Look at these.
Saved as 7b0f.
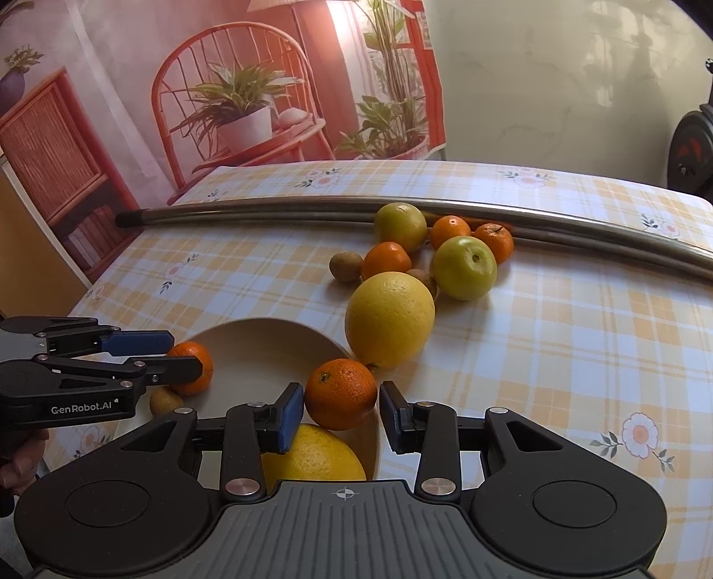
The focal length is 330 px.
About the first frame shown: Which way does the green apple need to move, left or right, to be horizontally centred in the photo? left
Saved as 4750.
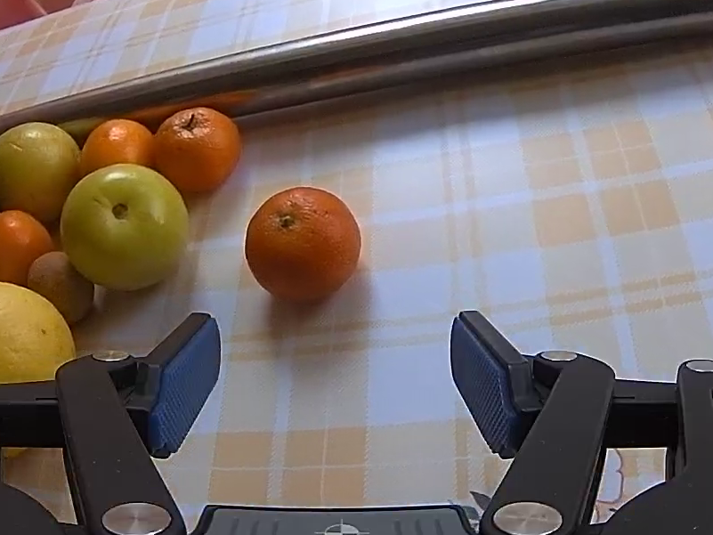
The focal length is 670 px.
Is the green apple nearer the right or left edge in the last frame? left
